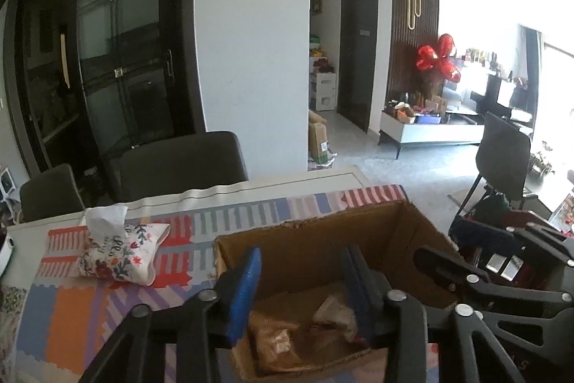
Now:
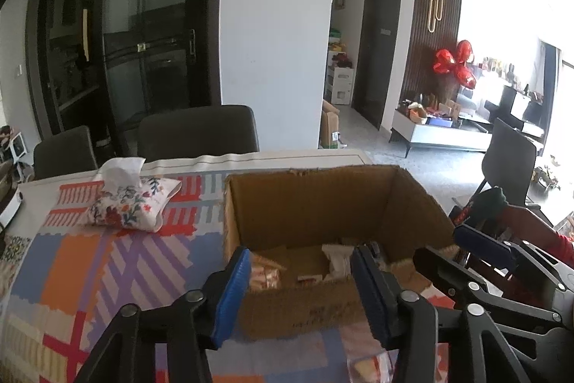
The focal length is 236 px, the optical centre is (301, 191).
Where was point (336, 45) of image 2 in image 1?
[316, 51]
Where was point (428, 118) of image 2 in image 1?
[415, 116]
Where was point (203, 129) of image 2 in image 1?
[187, 161]
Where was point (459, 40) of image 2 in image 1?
[440, 35]
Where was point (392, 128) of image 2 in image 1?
[381, 130]
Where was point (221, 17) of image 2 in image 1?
[197, 35]
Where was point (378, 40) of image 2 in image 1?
[358, 42]
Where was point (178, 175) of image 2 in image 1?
[165, 217]
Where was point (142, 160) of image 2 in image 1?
[125, 208]
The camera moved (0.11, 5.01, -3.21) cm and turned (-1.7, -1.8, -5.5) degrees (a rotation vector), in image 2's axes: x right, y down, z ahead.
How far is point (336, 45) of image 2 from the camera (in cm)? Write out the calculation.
Match in image 1: (316, 51)
Lens distortion: too large to triangulate
Depth by eye ≈ 333.4 cm
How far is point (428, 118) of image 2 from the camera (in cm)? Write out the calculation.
Match in image 1: (415, 116)
Lens distortion: too large to triangulate
Depth by eye ≈ 197.0 cm
